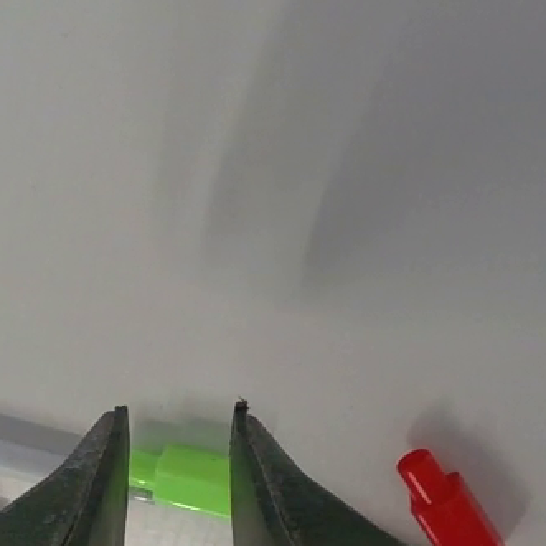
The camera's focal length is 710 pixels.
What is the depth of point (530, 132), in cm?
14.5
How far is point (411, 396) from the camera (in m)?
0.168
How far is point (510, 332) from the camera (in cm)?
15.8
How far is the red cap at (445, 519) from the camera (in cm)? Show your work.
True size ≈ 1.4 cm
Opposite edges: (426, 532), (478, 500)
Size in the image = √((478 − 426)² + (532 − 500)²) = 61 px
Depth = focal length × true size / size in the image = 710 × 1.4 / 61 = 16.3 cm
